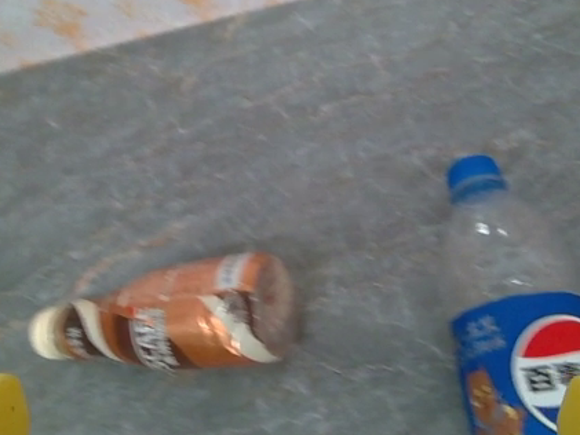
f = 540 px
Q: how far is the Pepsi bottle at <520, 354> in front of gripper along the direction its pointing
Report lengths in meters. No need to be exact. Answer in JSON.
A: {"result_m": 0.10}
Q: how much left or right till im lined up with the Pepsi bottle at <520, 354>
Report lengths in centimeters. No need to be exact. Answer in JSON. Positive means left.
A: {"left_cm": -9}
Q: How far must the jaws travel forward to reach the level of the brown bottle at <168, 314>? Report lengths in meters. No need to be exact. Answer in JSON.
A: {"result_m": 0.16}
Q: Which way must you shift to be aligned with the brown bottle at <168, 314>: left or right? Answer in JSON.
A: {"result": "left"}
